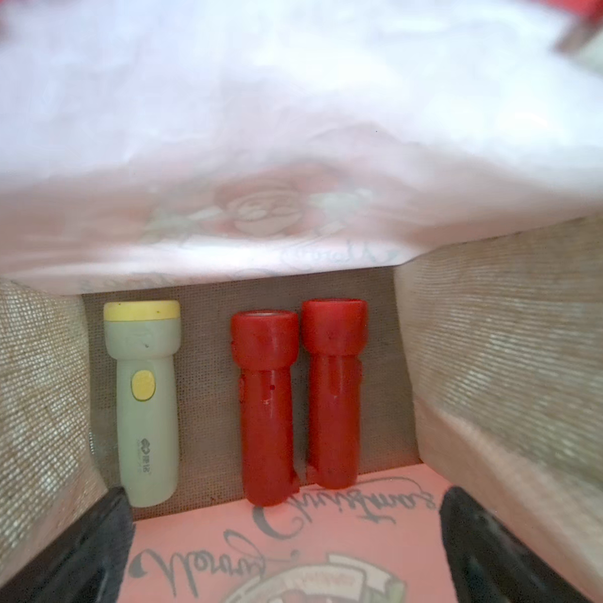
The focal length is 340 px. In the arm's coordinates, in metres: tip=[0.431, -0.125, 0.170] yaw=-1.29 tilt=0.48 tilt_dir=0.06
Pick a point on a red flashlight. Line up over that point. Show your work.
Red flashlight: at (265, 331)
Spot straight below the gripper: (262, 391)
Gap right in the image ≈ 0.001 m
Gap up in the image ≈ 0.036 m
Image right, in the arm's axes = (cos(yaw), sin(yaw)) = (cos(-1.29), sin(-1.29)) = (0.277, -0.961)
Image up, in the arm's axes = (-sin(yaw), cos(yaw)) = (0.961, 0.277)
Move = gap right × image right + gap up × image up = 0.001 × (0.277, -0.961) + 0.036 × (0.961, 0.277) = (0.035, 0.009) m
Target = tip + move = (0.431, -0.125) + (0.035, 0.009) = (0.466, -0.116) m
Distance to move = √(0.035² + 0.009²) = 0.036 m
Already lined up (within 0.02 m)? 0.036 ≥ 0.02, so no
